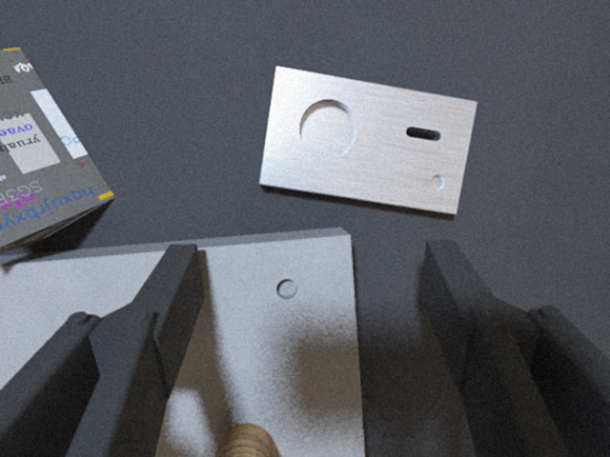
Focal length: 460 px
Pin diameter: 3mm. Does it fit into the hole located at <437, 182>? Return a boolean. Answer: true
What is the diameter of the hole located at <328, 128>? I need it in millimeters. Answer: 22mm
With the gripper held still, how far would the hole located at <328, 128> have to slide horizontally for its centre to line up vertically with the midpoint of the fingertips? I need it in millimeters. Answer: 51mm
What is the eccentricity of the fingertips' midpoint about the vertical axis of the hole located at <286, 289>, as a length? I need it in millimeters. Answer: 12mm
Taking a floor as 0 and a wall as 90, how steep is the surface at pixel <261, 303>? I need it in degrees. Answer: 0 deg
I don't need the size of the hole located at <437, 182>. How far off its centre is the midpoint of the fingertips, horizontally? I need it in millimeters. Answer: 60mm
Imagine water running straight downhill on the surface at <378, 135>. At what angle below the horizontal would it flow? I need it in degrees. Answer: 0 deg
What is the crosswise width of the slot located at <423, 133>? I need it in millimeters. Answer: 4mm
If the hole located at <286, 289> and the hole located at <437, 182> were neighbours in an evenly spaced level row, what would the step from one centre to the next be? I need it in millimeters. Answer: 71mm
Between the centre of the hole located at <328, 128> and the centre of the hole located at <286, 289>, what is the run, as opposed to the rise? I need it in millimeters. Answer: 61mm
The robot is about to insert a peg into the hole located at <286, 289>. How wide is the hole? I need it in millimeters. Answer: 8mm
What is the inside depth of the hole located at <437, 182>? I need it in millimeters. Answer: 3mm
